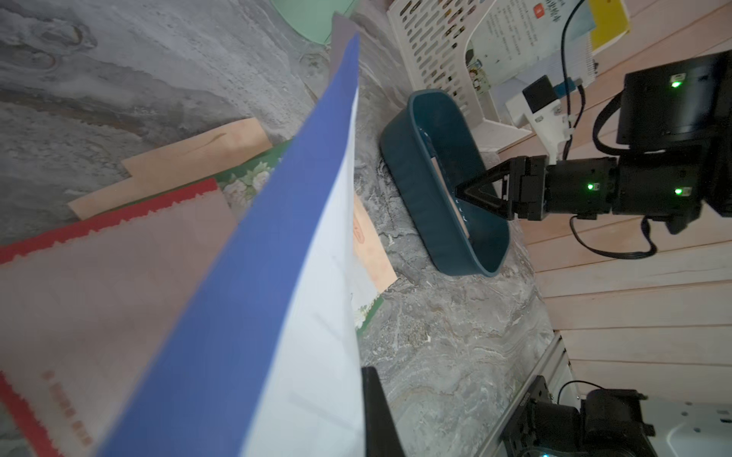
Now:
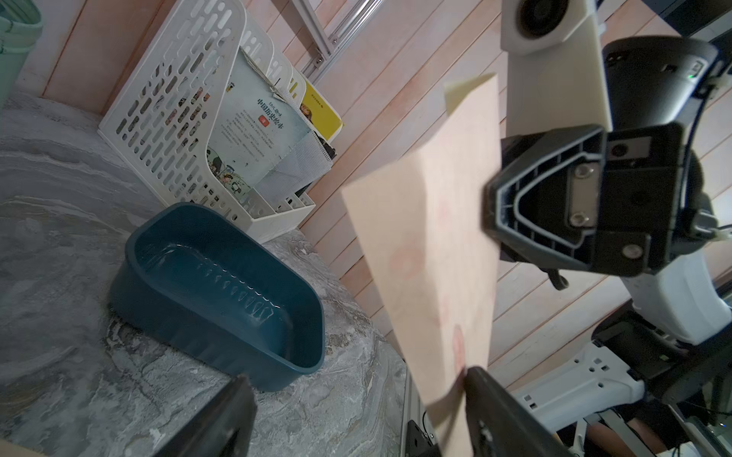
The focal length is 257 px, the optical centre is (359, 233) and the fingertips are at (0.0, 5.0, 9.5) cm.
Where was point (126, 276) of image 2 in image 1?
[396, 129]
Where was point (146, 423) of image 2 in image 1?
[387, 229]
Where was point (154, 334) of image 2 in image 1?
[397, 183]
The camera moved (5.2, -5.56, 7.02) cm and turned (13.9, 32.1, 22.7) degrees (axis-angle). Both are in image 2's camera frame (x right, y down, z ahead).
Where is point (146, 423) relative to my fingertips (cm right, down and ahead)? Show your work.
In image 1: (387, 229)
Lens distortion: small, but non-square pixels can throw off triangulation
Estimated depth ≈ 20.8 cm
Right of the camera ≈ -17.4 cm
Down from the camera ≈ 14.5 cm
From the fingertips = (right, down, depth) - fingertips = (-17.4, 14.5, 20.8) - (0.0, 5.0, 9.5) = (-17.4, 9.5, 11.3) cm
Would closing now pinch that exact spot? no
